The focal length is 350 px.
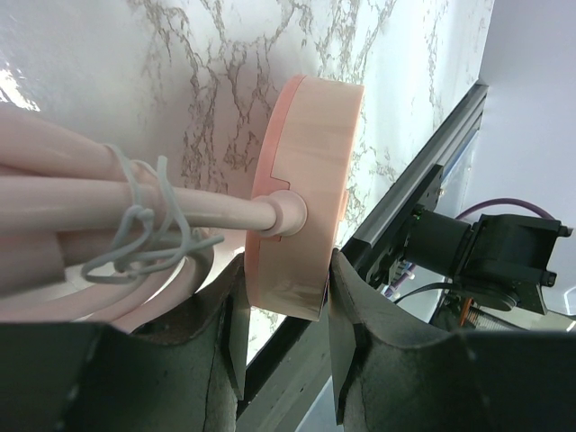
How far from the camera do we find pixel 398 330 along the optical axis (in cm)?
7.1

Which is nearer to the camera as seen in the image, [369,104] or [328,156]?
[328,156]

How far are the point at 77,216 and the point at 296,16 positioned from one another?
0.14 meters

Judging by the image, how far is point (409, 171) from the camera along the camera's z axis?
39.6 cm

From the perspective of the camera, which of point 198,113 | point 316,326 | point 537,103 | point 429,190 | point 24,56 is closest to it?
point 24,56

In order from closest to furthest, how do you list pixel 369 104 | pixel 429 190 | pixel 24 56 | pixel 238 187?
pixel 24 56 < pixel 238 187 < pixel 369 104 < pixel 429 190

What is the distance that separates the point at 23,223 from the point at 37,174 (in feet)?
0.05

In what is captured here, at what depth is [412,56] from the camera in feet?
0.91

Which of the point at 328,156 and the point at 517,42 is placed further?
the point at 517,42

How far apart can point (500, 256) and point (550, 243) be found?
0.04m

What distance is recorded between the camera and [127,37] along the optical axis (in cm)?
10.5

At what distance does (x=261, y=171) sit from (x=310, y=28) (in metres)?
0.10

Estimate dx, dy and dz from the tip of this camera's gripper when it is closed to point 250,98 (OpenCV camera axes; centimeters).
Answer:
(-1.7, -7.0, 0.4)

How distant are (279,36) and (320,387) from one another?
32.3 cm

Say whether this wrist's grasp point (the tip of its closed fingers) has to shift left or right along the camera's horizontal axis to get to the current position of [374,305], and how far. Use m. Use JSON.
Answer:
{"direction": "right", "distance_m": 0.022}

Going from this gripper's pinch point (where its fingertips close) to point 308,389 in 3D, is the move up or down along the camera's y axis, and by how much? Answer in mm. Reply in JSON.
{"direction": "down", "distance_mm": 142}

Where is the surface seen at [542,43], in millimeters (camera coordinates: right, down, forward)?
(336, -234, 470)

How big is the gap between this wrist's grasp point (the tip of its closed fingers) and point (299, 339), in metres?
0.15

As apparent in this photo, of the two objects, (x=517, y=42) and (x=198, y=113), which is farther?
(x=517, y=42)

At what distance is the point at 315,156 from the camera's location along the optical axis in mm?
113

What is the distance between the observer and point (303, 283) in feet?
0.41

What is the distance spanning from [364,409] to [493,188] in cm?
69.2

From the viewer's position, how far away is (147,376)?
0.05 m

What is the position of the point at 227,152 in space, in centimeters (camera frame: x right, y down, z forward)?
(-2.8, -2.8, 15.3)

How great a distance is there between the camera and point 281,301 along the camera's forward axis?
0.13m

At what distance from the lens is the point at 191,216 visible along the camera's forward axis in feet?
0.26

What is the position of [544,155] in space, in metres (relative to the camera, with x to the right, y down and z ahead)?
(0.406, -0.100, 0.564)
